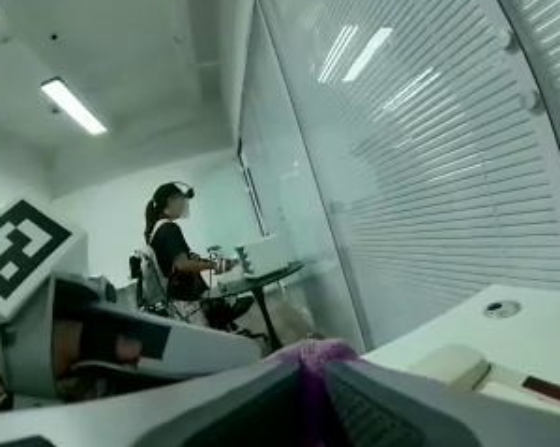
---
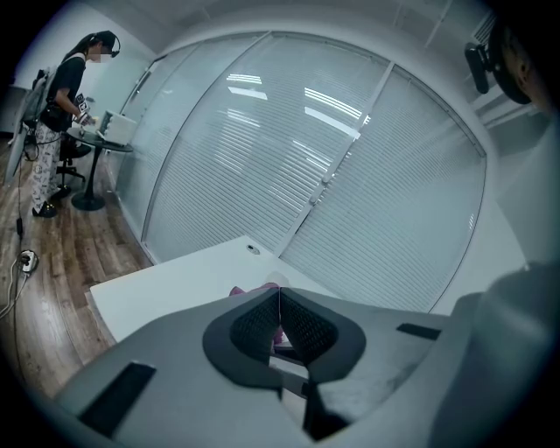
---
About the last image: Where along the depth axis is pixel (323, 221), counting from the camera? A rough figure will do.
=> 0.6 m
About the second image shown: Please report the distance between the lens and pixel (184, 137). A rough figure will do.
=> 0.7 m
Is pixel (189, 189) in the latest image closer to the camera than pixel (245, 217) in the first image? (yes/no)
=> yes
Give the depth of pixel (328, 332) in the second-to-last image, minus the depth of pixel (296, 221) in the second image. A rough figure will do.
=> 1.5 m
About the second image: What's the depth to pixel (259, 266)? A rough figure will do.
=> 0.5 m
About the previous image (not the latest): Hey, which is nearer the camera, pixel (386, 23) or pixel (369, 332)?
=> pixel (386, 23)
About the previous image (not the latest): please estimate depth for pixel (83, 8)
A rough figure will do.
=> 2.0 m
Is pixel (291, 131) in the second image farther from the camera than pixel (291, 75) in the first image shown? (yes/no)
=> no
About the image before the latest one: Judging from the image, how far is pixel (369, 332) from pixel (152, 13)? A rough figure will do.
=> 3.4 m
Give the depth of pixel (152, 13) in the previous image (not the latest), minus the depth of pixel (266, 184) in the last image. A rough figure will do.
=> 1.8 m
